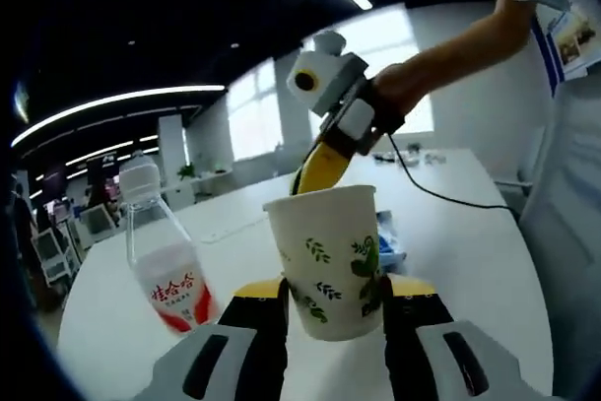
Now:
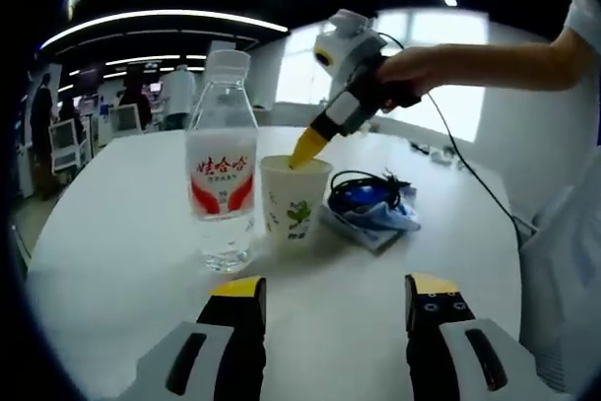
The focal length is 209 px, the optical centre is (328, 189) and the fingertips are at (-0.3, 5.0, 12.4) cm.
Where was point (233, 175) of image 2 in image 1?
[186, 294]
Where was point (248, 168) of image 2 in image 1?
[199, 281]
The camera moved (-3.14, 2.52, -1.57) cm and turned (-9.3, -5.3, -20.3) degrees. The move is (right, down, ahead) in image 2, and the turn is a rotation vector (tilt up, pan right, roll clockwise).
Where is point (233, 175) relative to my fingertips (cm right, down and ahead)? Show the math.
In image 1: (186, 294)
Lens distortion: too large to triangulate
Depth by eye ≈ 13.0 cm
Right of the camera ≈ -6.5 cm
Down from the camera ≈ -0.9 cm
From the fingertips = (right, down, depth) - fingertips = (-6.5, -0.9, 13.0) - (-0.3, 5.0, 12.4) = (-6.2, -5.9, 0.6) cm
Between the fingers? no
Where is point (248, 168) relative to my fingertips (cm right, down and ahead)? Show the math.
In image 1: (199, 281)
Lens distortion: too large to triangulate
Depth by eye ≈ 13.9 cm
Right of the camera ≈ -5.6 cm
Down from the camera ≈ -1.5 cm
From the fingertips = (right, down, depth) - fingertips = (-5.6, -1.5, 13.9) - (-0.3, 5.0, 12.4) = (-5.3, -6.5, 1.5) cm
Between the fingers? no
